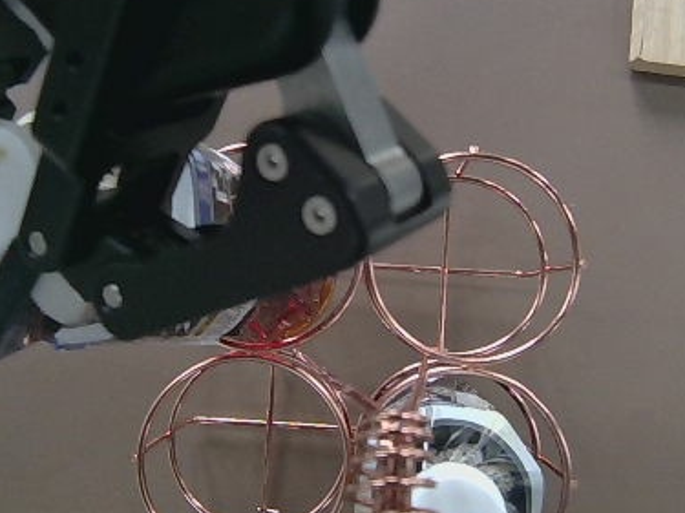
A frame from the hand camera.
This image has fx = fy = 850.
<question>From this vantage point, how far off is the spot at <77, 371>? Roughly is fine.</question>
<answer>~461 mm</answer>
<question>From this vantage point, how far off is the spot at <534, 294>? Roughly is fine.</question>
<answer>~473 mm</answer>
<question>From this vantage point, how far off is the spot at <565, 283>? Roughly is fine.</question>
<answer>~474 mm</answer>
<question>From this vantage point, how far off is the spot at <399, 146>? Roughly is fine.</question>
<answer>~131 mm</answer>
<question>From this vantage point, how far off is the spot at <137, 272>? Roughly is fine.</question>
<answer>~150 mm</answer>
<question>From this vantage point, how far off is the spot at <196, 459>? Roughly is fine.</question>
<answer>~457 mm</answer>
